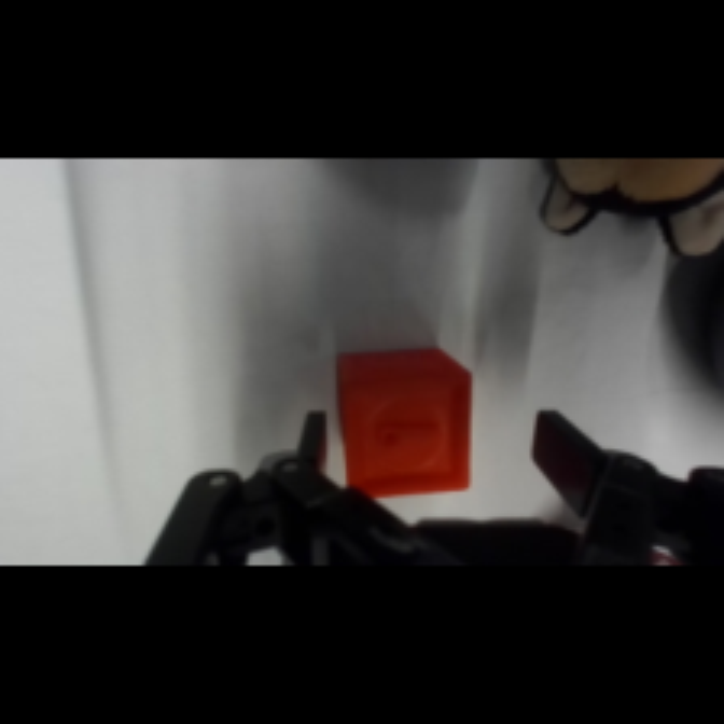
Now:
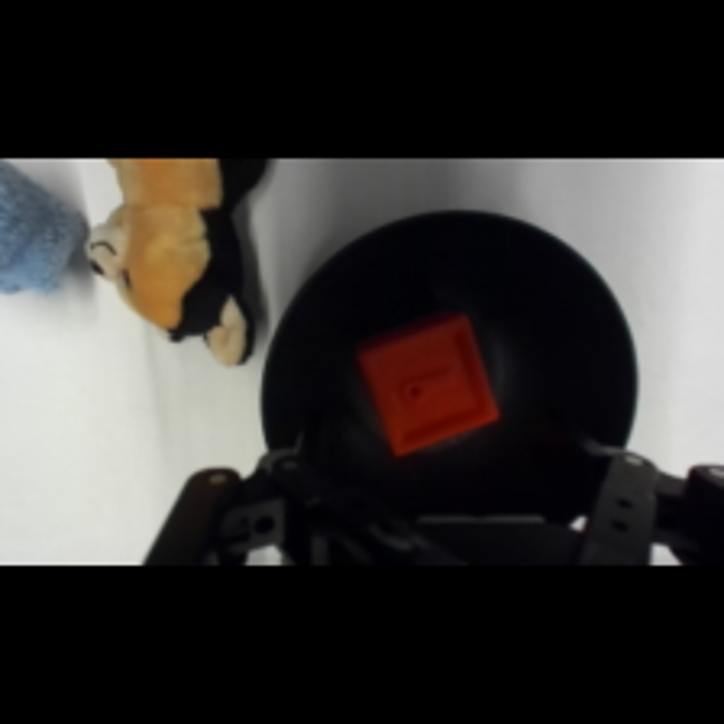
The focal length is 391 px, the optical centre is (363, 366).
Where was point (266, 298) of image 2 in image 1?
hidden
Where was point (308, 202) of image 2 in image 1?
out of view
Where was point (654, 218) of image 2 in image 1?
out of view
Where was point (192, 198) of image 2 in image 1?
out of view
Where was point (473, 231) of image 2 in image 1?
out of view
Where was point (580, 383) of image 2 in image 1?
out of view
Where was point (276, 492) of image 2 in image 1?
on the gripper
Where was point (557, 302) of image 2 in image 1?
out of view
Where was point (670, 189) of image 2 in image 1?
out of view
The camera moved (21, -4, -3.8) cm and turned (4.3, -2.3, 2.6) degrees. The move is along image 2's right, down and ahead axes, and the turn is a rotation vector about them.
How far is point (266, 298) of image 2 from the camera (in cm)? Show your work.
In image 1: hidden, so can't triangulate
Depth by eye ≈ 23.2 cm
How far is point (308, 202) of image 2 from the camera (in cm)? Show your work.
In image 1: out of view, so can't triangulate
Depth by eye ≈ 22.2 cm
